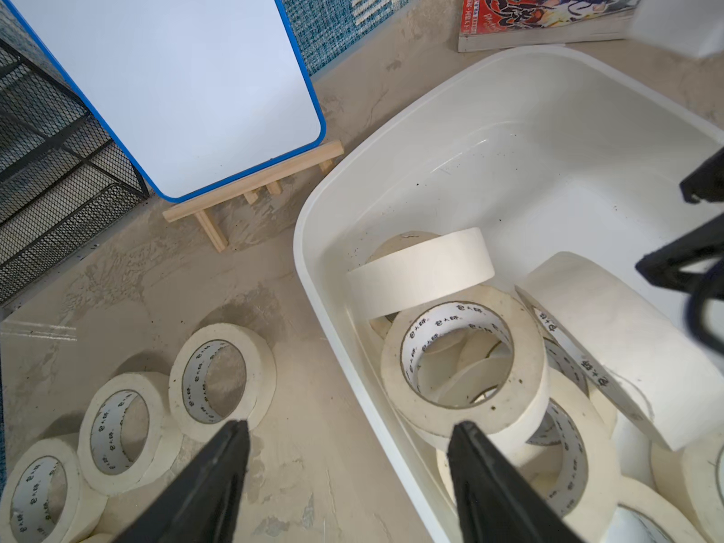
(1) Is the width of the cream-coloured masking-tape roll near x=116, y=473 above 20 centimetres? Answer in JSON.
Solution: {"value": false}
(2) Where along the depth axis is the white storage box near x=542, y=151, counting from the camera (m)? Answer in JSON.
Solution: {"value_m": 0.340}
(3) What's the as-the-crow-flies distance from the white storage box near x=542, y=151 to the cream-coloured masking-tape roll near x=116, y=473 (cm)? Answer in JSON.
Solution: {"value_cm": 57.4}
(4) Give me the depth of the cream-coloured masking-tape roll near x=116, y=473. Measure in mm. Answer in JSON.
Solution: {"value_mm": 330}
